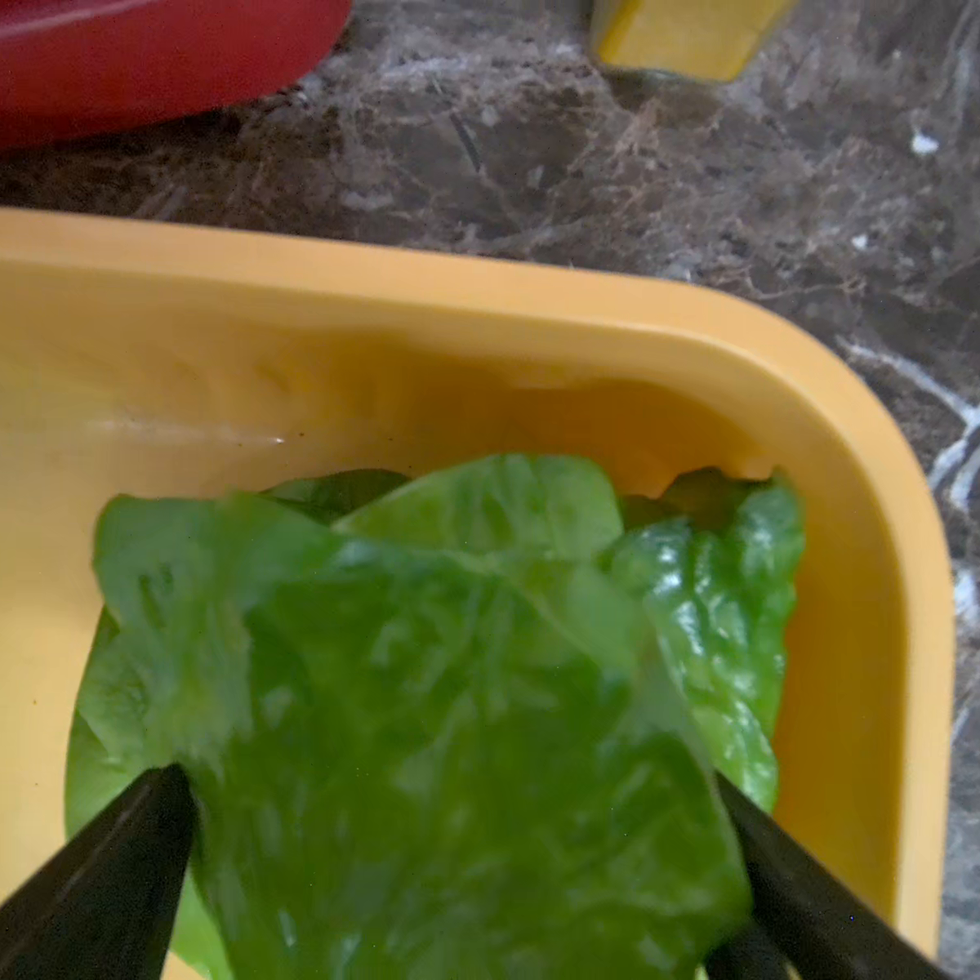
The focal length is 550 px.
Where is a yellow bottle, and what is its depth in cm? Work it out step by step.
Location: (697, 38)
Endpoints: (591, 40), (763, 40)
Apparent span = 763 - 591 = 172 px
Real span ≈ 4.2 cm
Distance = focal length × real span / apparent span = 550 × 4.2 / 172 = 13.4 cm
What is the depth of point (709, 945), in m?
0.062
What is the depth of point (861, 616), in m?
0.093
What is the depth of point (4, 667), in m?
0.150
